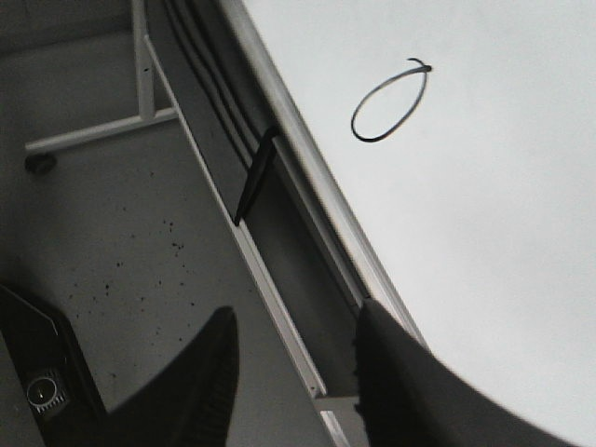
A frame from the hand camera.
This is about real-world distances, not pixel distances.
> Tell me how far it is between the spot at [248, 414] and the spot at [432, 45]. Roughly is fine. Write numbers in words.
Thirty-seven inches.
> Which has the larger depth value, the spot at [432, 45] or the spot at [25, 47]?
The spot at [25, 47].
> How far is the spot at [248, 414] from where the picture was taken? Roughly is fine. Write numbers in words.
Forty-one inches.
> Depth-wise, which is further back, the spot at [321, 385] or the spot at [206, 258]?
The spot at [206, 258].
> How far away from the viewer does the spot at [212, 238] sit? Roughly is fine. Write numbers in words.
Forty-six inches.
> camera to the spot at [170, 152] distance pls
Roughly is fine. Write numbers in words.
Forty-eight inches.
